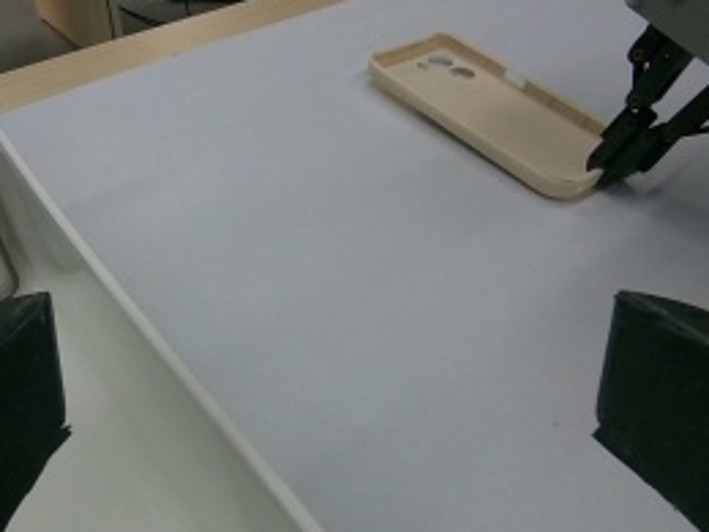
distance camera the case seen at 484,102
Don't use digits. sixteen inches
From where the camera is, is pixel 519,432 the more distant one compared to pixel 544,115? no
Tell me if pixel 194,28 is nearer to the camera than 10 inches. no
Give me the depth of pixel 181,424. Don't use digits. six inches
